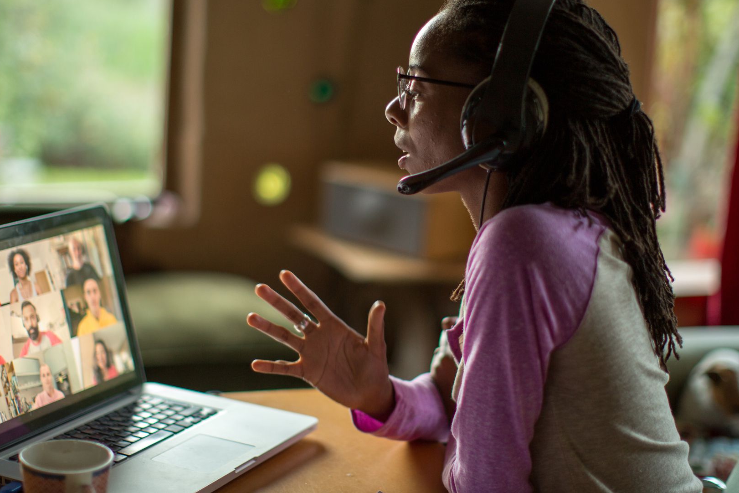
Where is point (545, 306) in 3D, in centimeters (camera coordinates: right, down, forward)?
(17, 6, 84)

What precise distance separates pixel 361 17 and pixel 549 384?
246 cm

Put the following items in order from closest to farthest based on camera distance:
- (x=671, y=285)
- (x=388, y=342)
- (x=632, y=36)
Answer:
(x=671, y=285), (x=632, y=36), (x=388, y=342)

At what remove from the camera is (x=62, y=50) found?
2869 mm

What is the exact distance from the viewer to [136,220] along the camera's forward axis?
9.51 feet

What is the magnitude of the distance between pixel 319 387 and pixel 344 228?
1.79 m

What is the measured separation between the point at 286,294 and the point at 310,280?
18 centimetres

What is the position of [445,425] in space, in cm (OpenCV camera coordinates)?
(10, 24, 117)

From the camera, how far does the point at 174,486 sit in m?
0.93

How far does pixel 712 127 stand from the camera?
3.03m

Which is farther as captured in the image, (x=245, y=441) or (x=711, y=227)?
(x=711, y=227)

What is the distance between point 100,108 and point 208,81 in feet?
1.25

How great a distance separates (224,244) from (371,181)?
70 centimetres

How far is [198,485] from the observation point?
94cm

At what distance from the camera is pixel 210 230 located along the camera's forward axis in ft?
10.3

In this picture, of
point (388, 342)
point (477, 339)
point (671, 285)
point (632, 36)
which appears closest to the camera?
point (477, 339)

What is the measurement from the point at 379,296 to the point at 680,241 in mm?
1093

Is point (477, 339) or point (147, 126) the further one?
point (147, 126)

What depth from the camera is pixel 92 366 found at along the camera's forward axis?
3.63ft

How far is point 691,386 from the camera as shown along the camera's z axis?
6.81 feet

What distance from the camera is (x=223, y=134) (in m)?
3.07

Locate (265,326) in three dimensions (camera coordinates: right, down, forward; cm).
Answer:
(-12, 9, 102)

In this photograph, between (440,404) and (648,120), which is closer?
(648,120)
